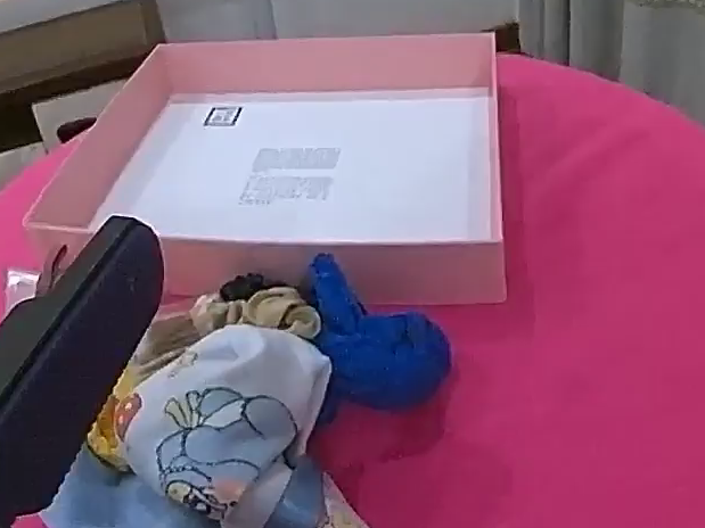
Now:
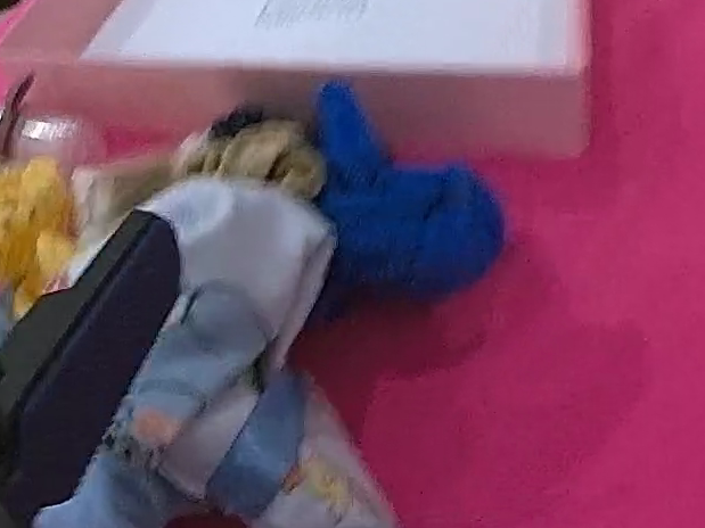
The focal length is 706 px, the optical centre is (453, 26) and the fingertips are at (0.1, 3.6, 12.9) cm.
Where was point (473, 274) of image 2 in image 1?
[431, 386]
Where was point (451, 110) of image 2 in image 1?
[404, 271]
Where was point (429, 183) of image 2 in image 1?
[396, 324]
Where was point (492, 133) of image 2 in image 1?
[436, 287]
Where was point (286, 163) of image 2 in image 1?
[292, 315]
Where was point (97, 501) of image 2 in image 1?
out of view
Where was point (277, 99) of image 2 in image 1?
[271, 267]
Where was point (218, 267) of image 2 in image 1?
[261, 384]
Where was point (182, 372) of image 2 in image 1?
[244, 452]
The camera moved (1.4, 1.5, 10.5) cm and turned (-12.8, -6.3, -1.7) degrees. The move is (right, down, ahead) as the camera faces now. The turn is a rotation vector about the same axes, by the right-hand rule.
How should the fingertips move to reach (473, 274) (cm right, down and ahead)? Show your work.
In image 1: (431, 386)
Lens distortion: too large to triangulate
Depth: about 24.6 cm
Right of the camera: about 0.7 cm
Down from the camera: about 9.1 cm
From the fingertips = (right, down, depth) - fingertips = (0.7, 9.1, 24.6) - (0.1, 3.6, 12.9) = (0.6, 5.5, 11.7) cm
Between the fingers? no
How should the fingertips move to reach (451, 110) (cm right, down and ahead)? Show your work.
In image 1: (404, 271)
Lens distortion: too large to triangulate
Depth: about 29.5 cm
Right of the camera = (x - centre x) * depth / focal length = (451 - 453) * 29.5 / 706 = -0.1 cm
Down from the camera = (y - centre y) * depth / focal length = (110 - 26) * 29.5 / 706 = 3.5 cm
From the fingertips = (right, down, depth) - fingertips = (-0.1, 3.5, 29.5) - (0.1, 3.6, 12.9) = (-0.2, -0.1, 16.6) cm
Between the fingers? no
